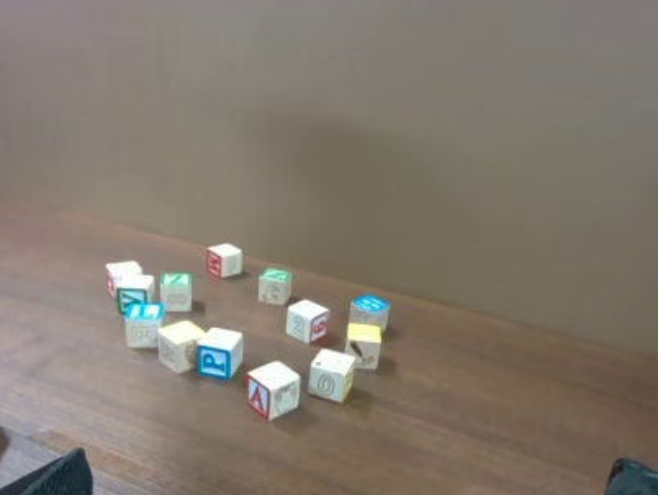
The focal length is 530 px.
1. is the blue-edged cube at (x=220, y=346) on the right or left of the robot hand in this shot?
left
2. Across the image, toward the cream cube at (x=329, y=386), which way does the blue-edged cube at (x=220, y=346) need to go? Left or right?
right
